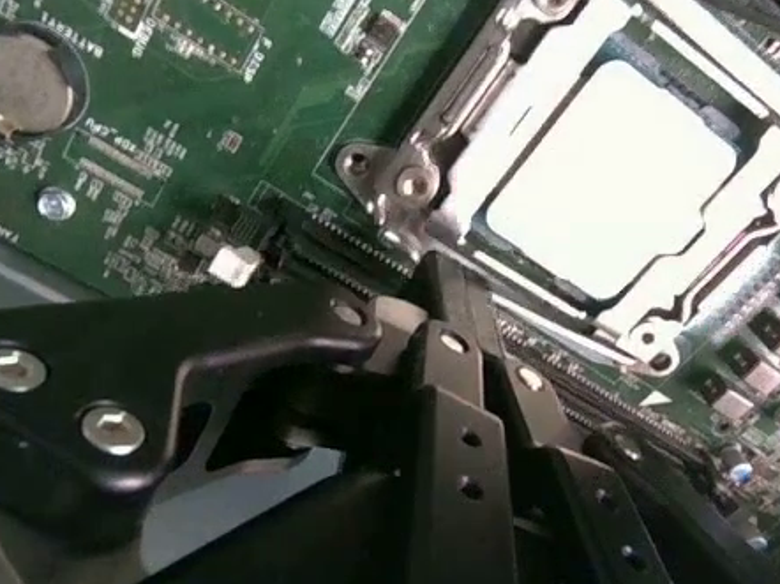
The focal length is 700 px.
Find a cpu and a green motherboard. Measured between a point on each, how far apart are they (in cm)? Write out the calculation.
Cpu: at (613, 179), depth ≈ 15.1 cm
Green motherboard: at (103, 179), depth ≈ 15.8 cm
Offset across the image ≈ 11.4 cm
Depth offset = 15.8 − 15.1 = 0.7 cm
Distance = √(offset across the image² + depth offset²) = √(11.4² + 0.7²) = 11.4 cm
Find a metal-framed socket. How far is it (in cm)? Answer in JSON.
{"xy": [419, 179], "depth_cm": 15.2}
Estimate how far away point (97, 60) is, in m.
0.14
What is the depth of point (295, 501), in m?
0.08
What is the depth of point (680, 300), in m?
0.17
